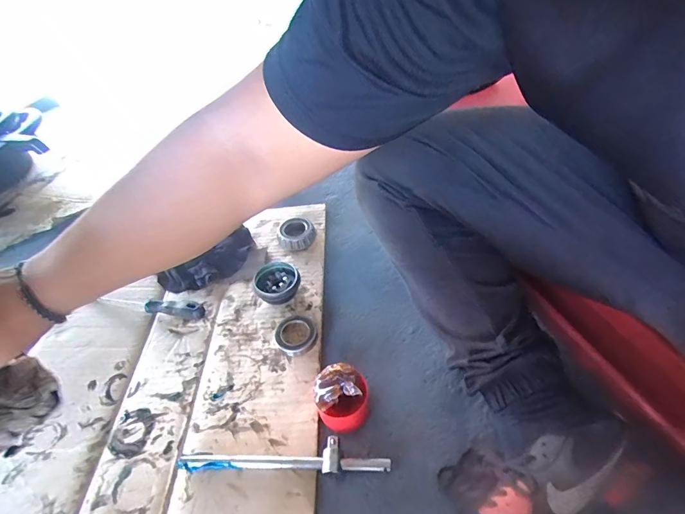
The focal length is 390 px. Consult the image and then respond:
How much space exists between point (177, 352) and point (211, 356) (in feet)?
0.180

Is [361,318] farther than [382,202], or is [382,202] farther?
[361,318]

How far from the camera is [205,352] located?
0.569 metres

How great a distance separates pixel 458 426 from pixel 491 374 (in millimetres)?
97

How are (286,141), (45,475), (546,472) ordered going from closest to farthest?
(286,141)
(546,472)
(45,475)

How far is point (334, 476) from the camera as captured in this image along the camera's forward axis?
0.437m

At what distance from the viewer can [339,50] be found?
0.747ft

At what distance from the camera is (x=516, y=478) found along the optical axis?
36.5 cm

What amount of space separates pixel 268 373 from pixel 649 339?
18.29 inches

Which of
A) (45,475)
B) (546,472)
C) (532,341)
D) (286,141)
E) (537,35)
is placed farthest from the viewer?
(45,475)

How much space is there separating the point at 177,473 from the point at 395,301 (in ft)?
1.185

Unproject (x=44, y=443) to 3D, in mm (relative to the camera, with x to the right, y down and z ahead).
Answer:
(-375, 235, 491)

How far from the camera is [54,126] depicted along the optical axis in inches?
41.87

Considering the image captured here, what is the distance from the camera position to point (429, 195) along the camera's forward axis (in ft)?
1.518

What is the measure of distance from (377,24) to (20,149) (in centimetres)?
95.2

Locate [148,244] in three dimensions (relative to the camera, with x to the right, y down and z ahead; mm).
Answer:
(-170, -11, 340)

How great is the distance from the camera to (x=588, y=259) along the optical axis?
0.399 metres

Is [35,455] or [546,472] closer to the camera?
[546,472]

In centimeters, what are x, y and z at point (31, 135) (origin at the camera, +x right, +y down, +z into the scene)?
(-69.0, -27.0, 86.4)

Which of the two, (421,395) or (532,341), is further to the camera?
(421,395)

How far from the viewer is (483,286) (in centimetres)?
44.8

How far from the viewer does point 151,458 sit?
1.553ft

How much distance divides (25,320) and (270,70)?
0.317m
